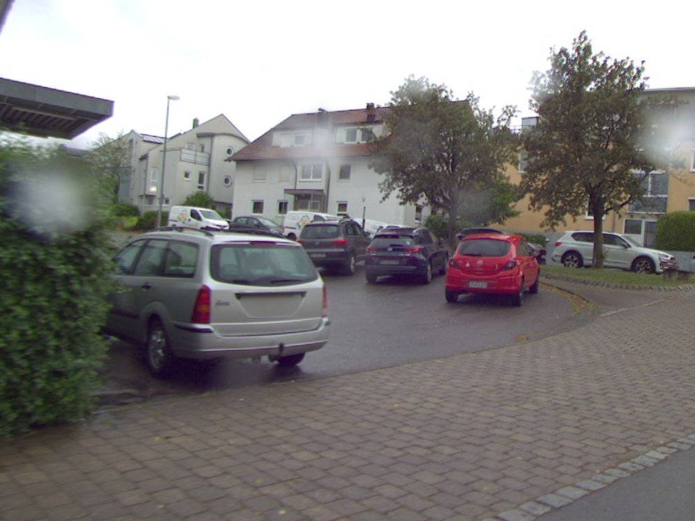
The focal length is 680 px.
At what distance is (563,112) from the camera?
23.2 meters

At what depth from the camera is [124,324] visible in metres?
8.04

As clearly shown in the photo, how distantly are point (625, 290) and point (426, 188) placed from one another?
484 inches

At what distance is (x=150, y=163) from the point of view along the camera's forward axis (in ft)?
212

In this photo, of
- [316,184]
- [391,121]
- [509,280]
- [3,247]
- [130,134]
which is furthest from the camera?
[130,134]

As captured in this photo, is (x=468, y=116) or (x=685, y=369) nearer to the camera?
(x=685, y=369)

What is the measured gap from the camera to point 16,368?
5.03m

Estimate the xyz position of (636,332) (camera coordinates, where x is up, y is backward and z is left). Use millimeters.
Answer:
(-1122, -10700, -4678)

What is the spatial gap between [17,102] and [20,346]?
15.9 meters

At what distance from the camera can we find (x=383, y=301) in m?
14.7

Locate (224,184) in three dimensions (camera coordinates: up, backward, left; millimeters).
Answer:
(6919, -65798, 11590)

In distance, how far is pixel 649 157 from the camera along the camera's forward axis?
20.4 meters

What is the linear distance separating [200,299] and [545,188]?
19.1 m

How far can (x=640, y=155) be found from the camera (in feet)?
66.0

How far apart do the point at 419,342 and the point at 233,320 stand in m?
3.73

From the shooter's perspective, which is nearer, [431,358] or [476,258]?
[431,358]

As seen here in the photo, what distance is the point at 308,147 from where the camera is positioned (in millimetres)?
54698

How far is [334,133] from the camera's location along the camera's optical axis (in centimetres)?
5383

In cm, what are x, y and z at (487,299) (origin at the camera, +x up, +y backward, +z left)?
(-84, -1496, -313)

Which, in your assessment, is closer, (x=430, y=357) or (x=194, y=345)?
(x=194, y=345)

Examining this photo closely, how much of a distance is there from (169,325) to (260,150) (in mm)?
52022

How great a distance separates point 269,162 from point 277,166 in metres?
1.04

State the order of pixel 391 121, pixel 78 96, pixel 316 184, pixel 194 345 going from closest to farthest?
1. pixel 194 345
2. pixel 78 96
3. pixel 391 121
4. pixel 316 184
